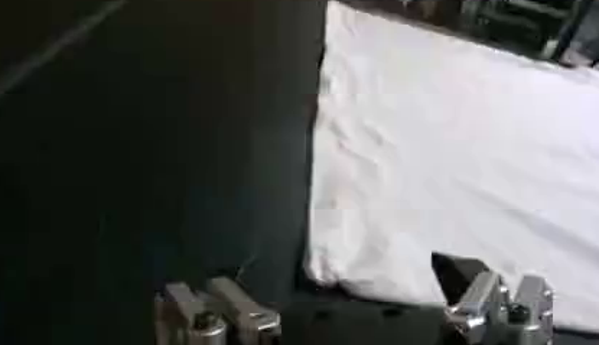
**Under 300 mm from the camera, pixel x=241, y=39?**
No

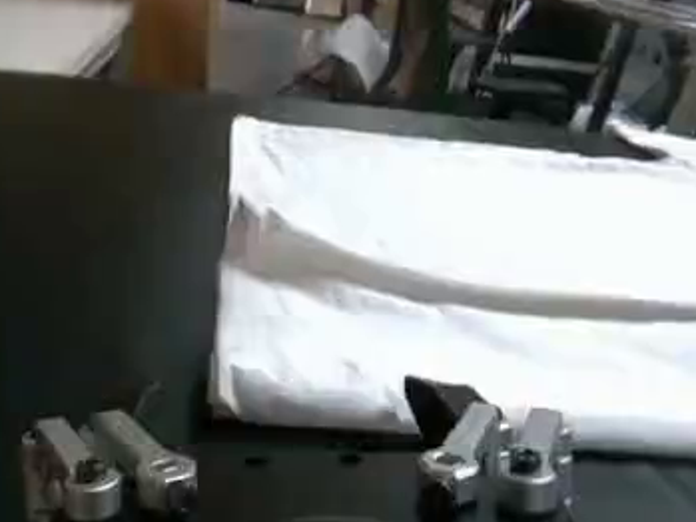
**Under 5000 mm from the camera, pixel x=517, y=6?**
Yes

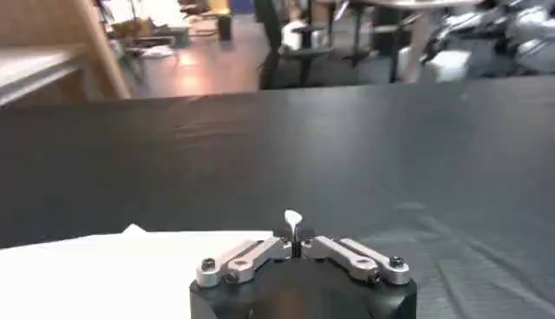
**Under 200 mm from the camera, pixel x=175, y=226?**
No

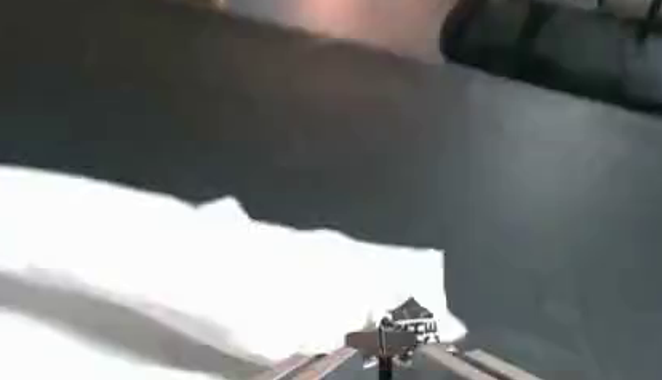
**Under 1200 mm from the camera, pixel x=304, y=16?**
No

